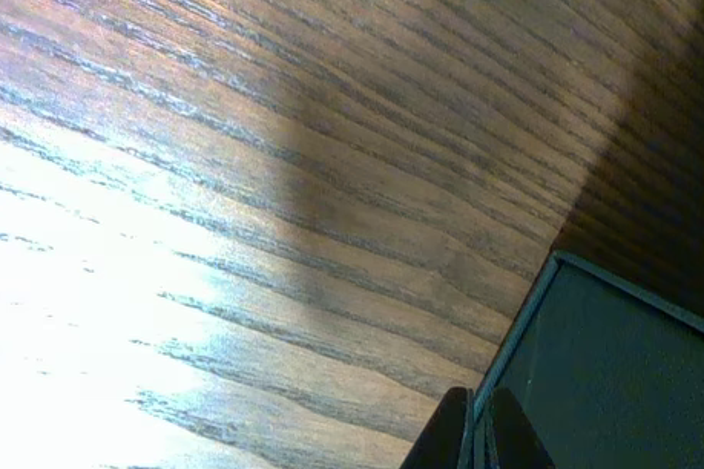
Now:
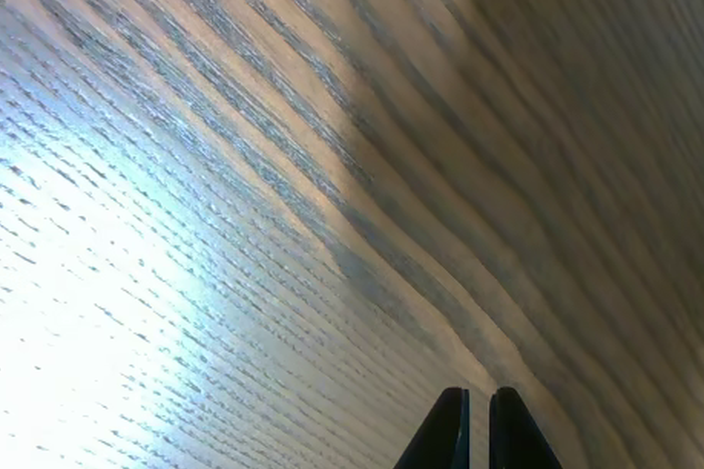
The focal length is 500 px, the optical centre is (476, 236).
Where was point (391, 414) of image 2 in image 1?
out of view
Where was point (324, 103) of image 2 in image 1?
out of view
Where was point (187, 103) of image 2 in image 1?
out of view
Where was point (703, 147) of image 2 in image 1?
out of view
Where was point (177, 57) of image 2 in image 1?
out of view
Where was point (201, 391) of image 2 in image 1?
out of view
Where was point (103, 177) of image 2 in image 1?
out of view
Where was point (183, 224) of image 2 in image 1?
out of view
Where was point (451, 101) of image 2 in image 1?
out of view
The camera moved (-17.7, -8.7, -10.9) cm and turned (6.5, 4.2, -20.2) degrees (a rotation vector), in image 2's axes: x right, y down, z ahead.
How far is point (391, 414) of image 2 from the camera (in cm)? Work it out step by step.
Match in image 1: out of view, so can't triangulate
Depth ~ 16.5 cm
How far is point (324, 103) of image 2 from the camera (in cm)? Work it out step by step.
Match in image 1: out of view, so can't triangulate
Depth ~ 13.1 cm
